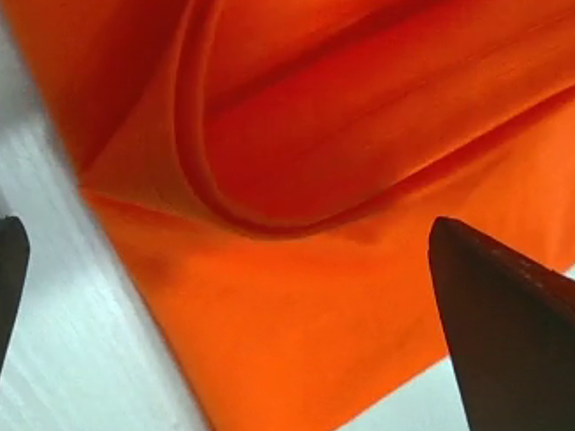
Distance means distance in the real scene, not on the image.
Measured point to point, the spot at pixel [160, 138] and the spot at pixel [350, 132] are 5.4 cm apart.
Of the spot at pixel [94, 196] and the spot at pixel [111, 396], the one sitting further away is the spot at pixel [111, 396].
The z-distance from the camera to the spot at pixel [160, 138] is 12.6 cm.
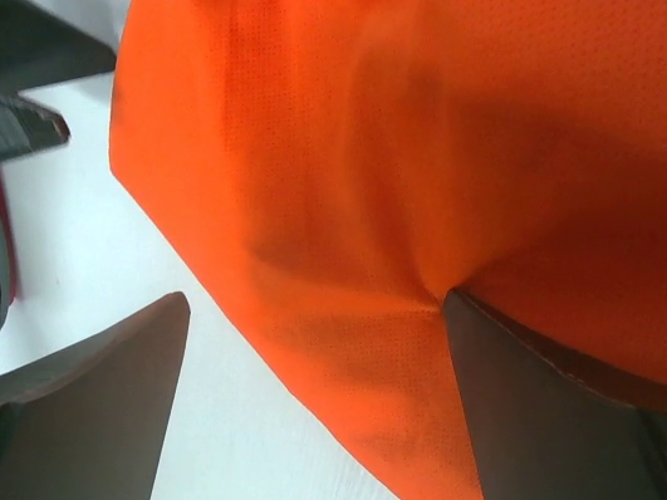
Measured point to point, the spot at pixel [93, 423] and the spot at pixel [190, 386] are 22.9 cm apart.
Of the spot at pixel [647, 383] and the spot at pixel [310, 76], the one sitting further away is the spot at pixel [310, 76].
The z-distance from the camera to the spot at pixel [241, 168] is 18.8 cm.
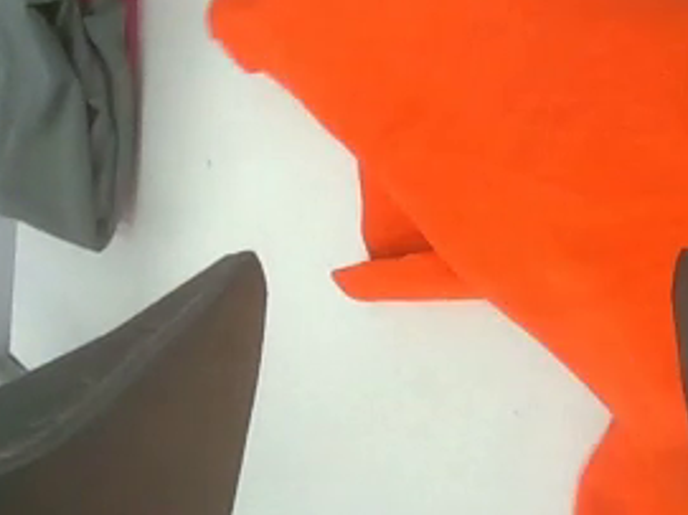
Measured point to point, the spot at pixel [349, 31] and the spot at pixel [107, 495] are 44.9 cm apart.
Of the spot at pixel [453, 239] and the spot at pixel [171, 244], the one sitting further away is the spot at pixel [171, 244].
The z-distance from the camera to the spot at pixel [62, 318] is 88.5 cm.
